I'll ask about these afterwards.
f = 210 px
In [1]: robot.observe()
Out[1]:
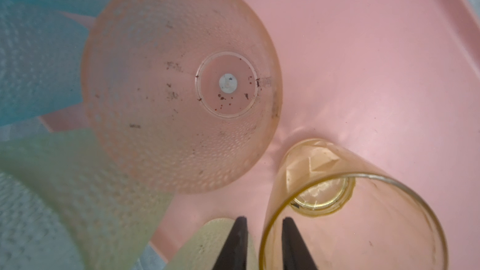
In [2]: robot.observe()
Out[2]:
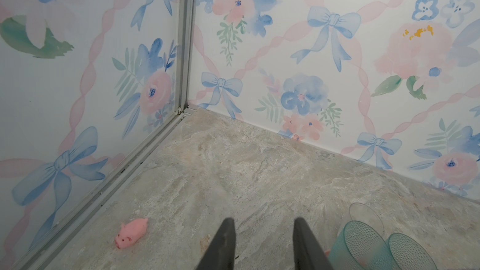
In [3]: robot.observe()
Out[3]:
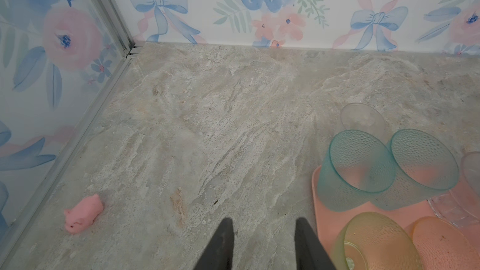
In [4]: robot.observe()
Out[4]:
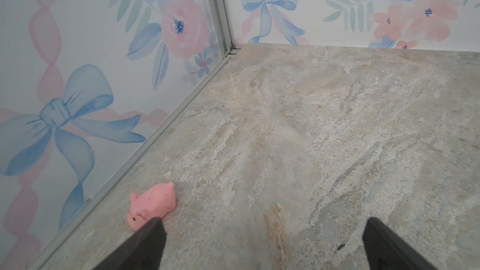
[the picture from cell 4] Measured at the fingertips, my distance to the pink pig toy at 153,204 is 16.0 cm.
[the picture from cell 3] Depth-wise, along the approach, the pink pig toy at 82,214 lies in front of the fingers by 14.0 cm.
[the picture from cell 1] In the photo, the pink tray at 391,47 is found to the right of the gripper.
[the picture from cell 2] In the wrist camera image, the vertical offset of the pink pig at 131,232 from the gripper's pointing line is 23.8 cm down.
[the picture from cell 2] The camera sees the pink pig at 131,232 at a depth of 34.5 cm.
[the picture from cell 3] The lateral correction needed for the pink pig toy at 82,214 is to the left.
